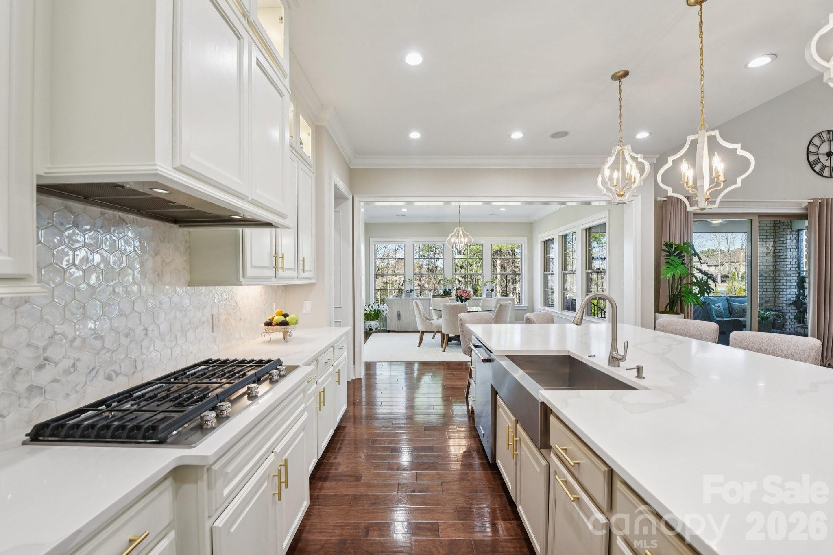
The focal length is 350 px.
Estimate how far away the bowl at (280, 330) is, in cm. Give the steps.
Edge pixels: (261, 333), (293, 333)
Physical span ~ 24.2 cm
Span in pixels = 293 - 261 = 32 px
Distance from the camera = focal length * physical span / span in pixels = 350 * 24.2 / 32 = 264.7 cm
